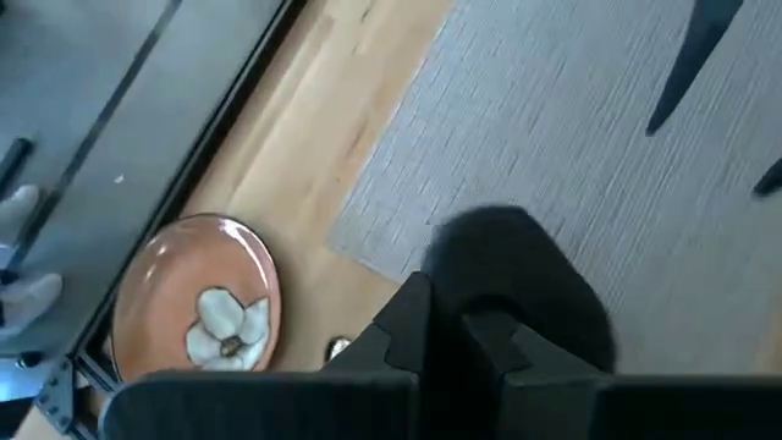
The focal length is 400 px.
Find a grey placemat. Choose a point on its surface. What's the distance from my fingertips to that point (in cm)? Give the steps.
Where the fingertips would meet: pixel (430, 293), depth ~ 11.0 cm
Grey placemat: pixel (519, 121), depth ~ 39.0 cm
Ahead = object depth - fingertip depth = 39.0 - 11.0 = 28.0 cm
Right of the fingertips ~ 11.4 cm
Down from the fingertips ~ -12.0 cm
Distance = sqrt(ahead**2 + right**2 + down**2) = sqrt(28.0**2 + 11.4**2 + (-12.0)**2) = 32.5 cm
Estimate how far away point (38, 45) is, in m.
2.084
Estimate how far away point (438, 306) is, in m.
0.091
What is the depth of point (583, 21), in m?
0.395
